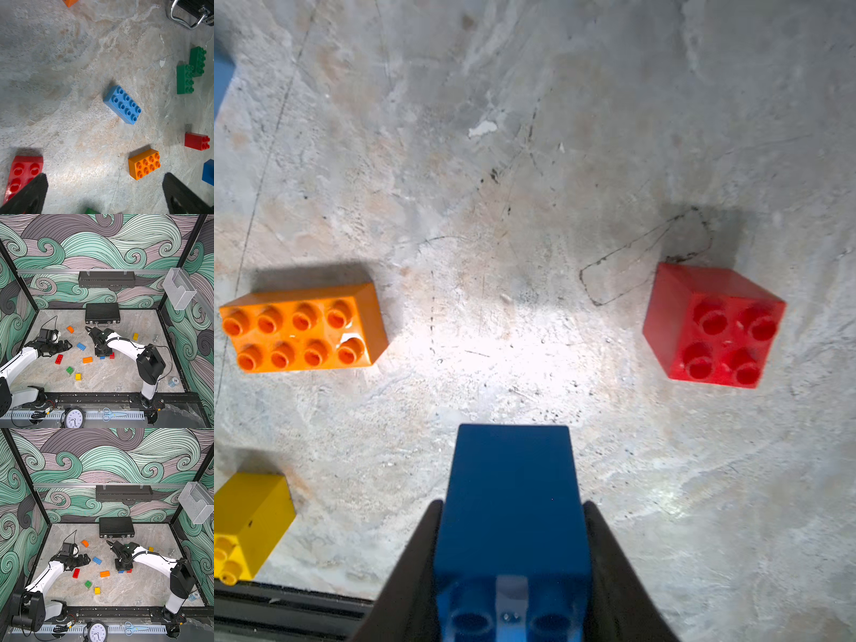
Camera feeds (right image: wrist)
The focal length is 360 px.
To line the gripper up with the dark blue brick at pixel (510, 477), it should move 0 mm to the right and 16 mm up.
